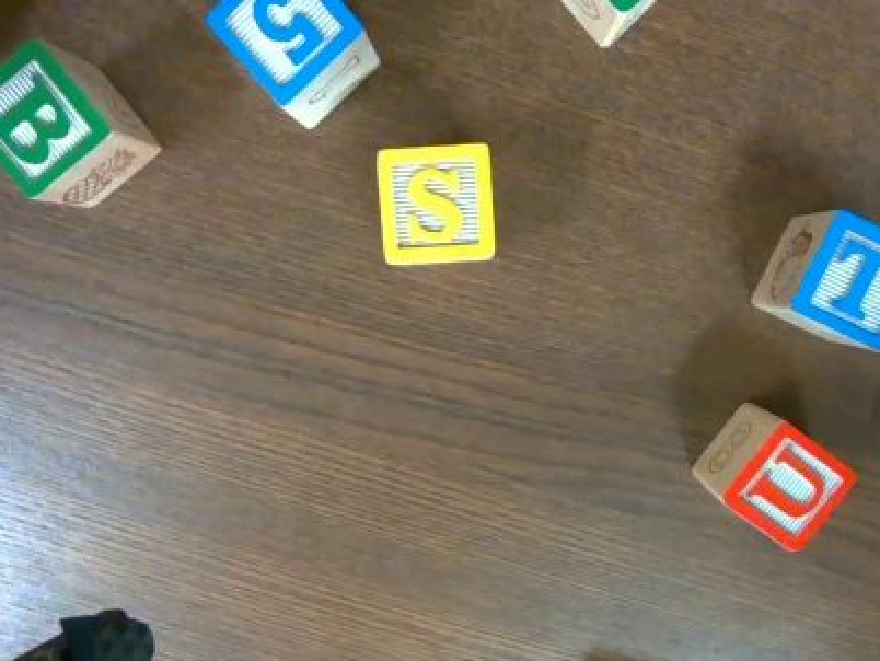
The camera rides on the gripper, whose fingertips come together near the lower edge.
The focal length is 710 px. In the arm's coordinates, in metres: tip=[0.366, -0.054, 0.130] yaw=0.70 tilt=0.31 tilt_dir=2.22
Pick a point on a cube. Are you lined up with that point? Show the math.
Cube: pixel (843, 274)
Going straight down, the gripper lands at: (492, 437)
Gap right in the picture ≈ 0.097 m
Gap up in the picture ≈ 0.053 m
Picture right, in the arm's axes = (cos(yaw), sin(yaw)) = (cos(0.70), sin(0.70)) = (0.765, 0.644)
Picture up, in the arm's axes = (-sin(yaw), cos(yaw)) = (-0.644, 0.765)
Move = gap right × picture right + gap up × picture up = 0.097 × (0.765, 0.644) + 0.053 × (-0.644, 0.765) = (0.040, 0.103) m
New position = tip + move = (0.366, -0.054) + (0.040, 0.103) = (0.406, 0.049) m
Distance to move = √(0.040² + 0.103²) = 0.110 m
Lined up (within 0.02 m)? 0.110 ≥ 0.02, so no
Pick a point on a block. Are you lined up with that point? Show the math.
Block: pixel (51, 119)
Going straight down, the gripper lands at: (492, 437)
Gap right in the picture ≈ -0.116 m
Gap up in the picture ≈ 0.092 m
Picture right, in the arm's axes = (cos(yaw), sin(yaw)) = (cos(0.70), sin(0.70)) = (0.765, 0.644)
Picture up, in the arm's axes = (-sin(yaw), cos(yaw)) = (-0.644, 0.765)
Move = gap right × picture right + gap up × picture up = -0.116 × (0.765, 0.644) + 0.092 × (-0.644, 0.765) = (-0.148, -0.004) m
New position = tip + move = (0.366, -0.054) + (-0.148, -0.004) = (0.218, -0.058) m
Distance to move = √((-0.148)² + (-0.004)²) = 0.148 m
Lined up (within 0.02 m)? 0.148 ≥ 0.02, so no
